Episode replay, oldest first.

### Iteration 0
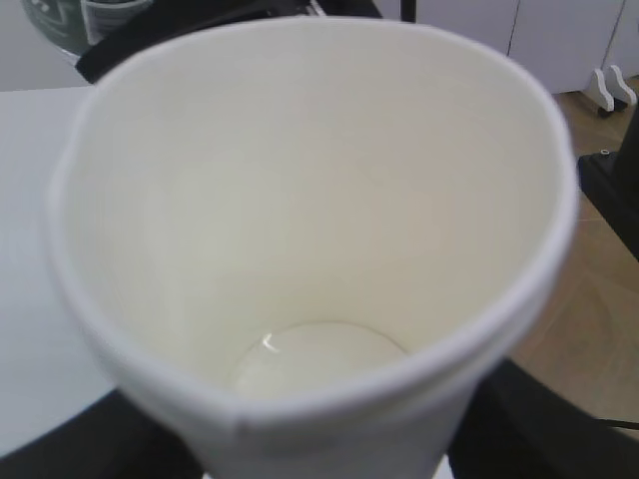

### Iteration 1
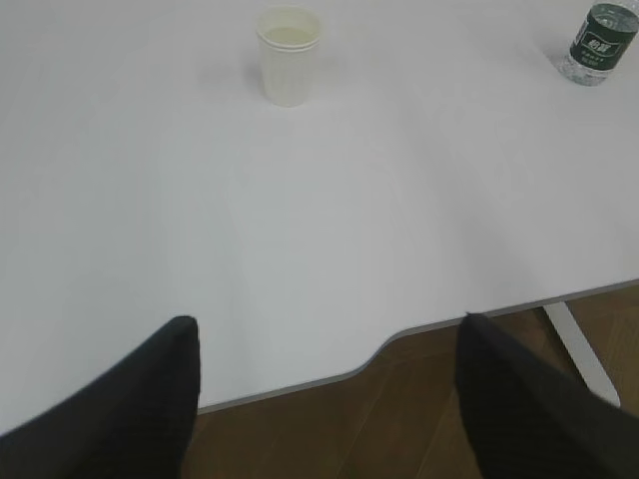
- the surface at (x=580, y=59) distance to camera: 2.0 ft
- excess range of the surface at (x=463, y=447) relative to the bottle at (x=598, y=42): 1.6 ft
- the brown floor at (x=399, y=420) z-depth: 3.6 ft
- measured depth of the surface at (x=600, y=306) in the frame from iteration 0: 4.1 ft
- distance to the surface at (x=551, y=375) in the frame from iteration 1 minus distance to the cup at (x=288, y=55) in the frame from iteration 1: -1.4 ft
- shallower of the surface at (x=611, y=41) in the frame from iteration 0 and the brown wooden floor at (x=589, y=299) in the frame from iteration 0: the brown wooden floor at (x=589, y=299) in the frame from iteration 0
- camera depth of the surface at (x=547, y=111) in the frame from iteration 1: 1.9 ft
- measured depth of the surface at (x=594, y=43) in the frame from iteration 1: 1.9 ft
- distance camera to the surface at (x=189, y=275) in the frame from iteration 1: 1.4 ft
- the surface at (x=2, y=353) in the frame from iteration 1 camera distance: 1.2 ft
